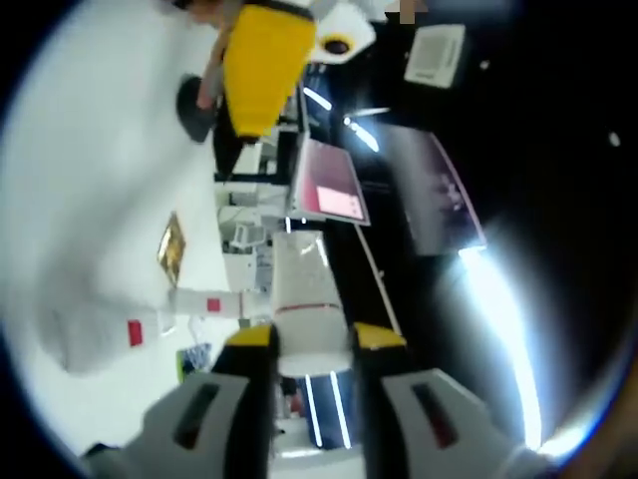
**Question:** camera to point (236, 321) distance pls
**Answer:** 0.796m

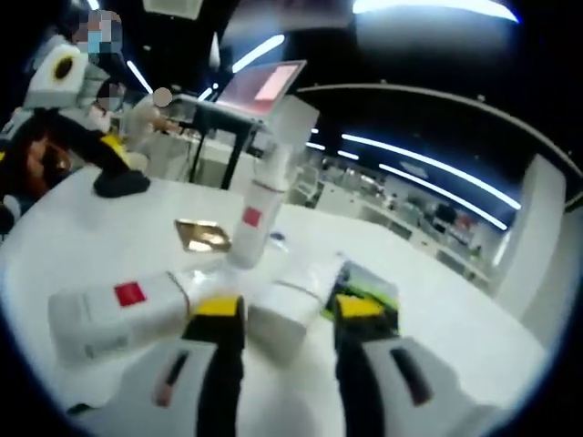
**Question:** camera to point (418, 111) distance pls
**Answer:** 2.423m

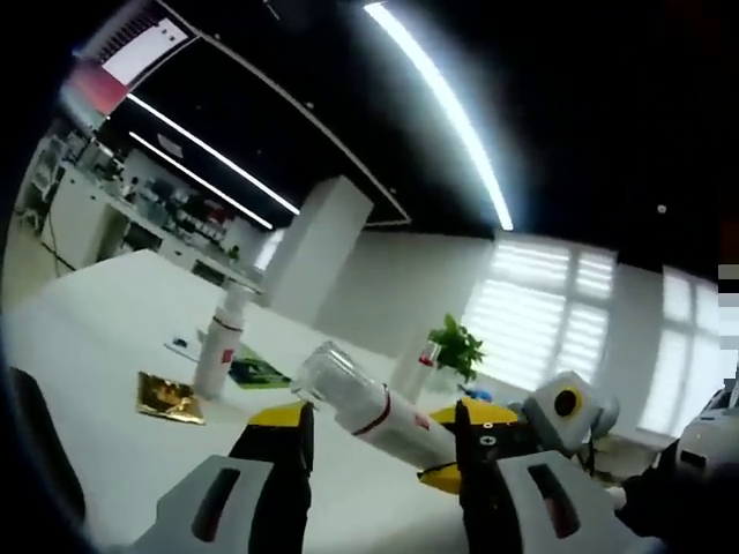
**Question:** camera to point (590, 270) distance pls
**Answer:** 1.959m

